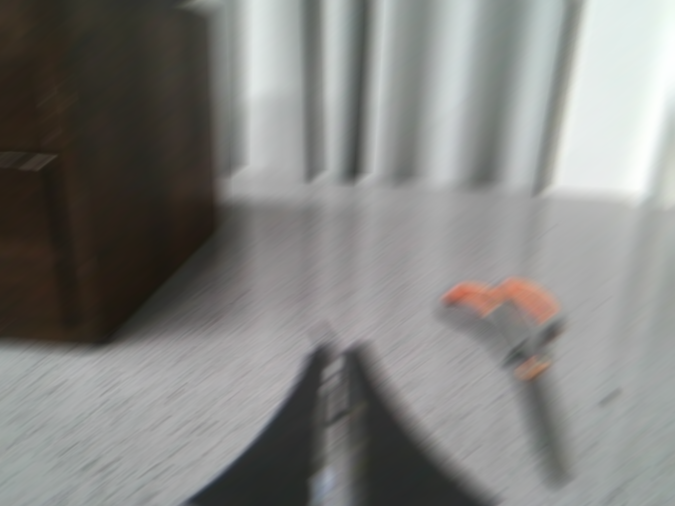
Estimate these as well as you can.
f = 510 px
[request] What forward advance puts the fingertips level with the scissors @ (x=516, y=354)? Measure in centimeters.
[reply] 17.1
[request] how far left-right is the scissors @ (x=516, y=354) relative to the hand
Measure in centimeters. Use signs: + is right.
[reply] 10.9
